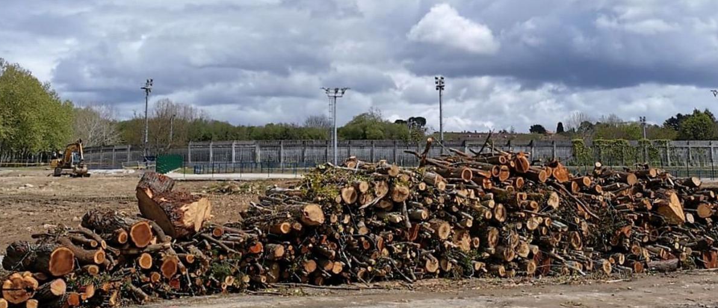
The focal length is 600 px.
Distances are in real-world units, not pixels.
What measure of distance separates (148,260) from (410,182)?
13.0 ft

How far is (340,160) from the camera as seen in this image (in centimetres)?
5452

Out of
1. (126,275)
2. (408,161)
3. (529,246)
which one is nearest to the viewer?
(126,275)

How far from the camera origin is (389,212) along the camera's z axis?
358 inches

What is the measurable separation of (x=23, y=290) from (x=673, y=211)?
10.2 meters

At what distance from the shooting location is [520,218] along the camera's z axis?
9717 mm

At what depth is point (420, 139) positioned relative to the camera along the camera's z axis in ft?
210

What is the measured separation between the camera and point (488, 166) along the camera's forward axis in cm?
1024

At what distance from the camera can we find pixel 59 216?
627 inches

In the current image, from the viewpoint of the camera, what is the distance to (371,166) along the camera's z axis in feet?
33.6

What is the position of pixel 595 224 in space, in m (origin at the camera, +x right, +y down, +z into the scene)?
(4.11, 1.22, 10.46)

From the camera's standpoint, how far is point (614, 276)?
32.6 ft

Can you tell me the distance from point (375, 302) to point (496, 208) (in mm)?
2811

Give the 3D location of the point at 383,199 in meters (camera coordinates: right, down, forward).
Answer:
(0.36, 0.68, 9.10)

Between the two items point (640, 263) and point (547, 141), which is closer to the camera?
point (640, 263)

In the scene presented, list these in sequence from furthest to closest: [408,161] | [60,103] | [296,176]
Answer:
[60,103], [408,161], [296,176]

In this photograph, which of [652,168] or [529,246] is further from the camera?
[652,168]

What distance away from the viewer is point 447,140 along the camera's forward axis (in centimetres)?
5556

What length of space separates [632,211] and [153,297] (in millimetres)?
8135

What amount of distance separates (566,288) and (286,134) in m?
67.9

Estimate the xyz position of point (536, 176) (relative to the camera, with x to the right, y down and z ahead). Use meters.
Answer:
(2.99, 0.38, 10.14)

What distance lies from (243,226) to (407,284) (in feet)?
8.51

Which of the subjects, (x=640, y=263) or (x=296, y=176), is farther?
(x=296, y=176)
